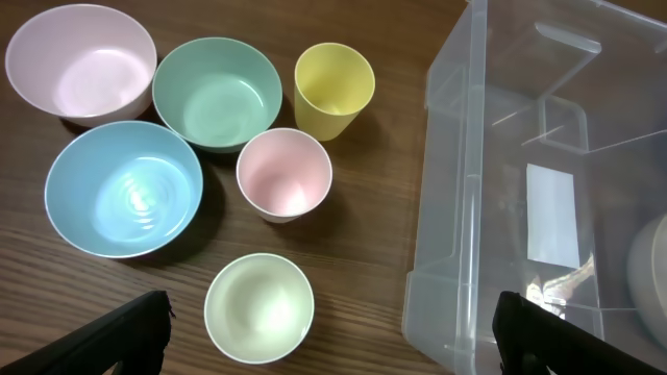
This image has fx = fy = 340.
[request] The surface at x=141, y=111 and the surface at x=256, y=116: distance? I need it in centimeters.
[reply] 11.2 cm
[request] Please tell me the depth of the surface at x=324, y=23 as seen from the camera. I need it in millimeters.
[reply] 430 mm
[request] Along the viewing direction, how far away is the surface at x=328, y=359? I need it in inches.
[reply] 12.5 in
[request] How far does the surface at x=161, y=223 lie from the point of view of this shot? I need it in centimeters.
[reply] 31.6 cm
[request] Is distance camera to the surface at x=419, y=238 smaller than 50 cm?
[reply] Yep
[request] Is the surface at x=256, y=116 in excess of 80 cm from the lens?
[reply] Nope
